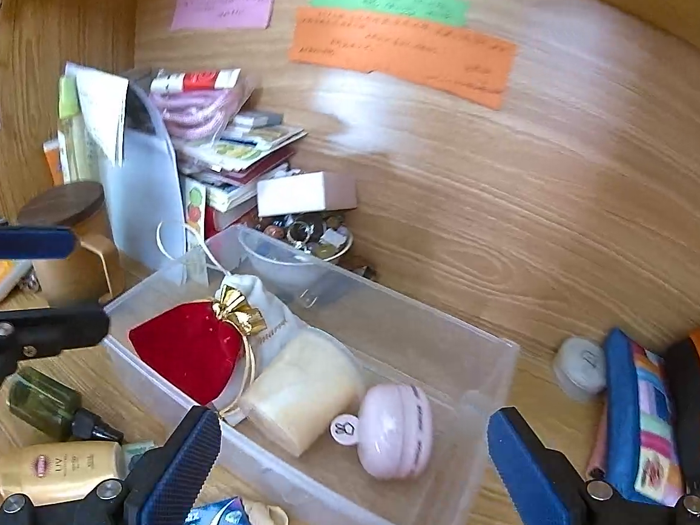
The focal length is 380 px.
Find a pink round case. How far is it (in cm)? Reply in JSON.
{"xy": [397, 439], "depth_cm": 19.8}
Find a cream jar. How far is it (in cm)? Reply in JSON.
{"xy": [306, 390], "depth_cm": 21.8}
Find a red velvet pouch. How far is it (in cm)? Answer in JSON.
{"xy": [191, 351], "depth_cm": 23.0}
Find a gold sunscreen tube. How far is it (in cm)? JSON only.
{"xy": [61, 472], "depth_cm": 17.0}
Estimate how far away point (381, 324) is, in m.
0.29
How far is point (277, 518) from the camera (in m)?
0.20
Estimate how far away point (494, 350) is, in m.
0.26
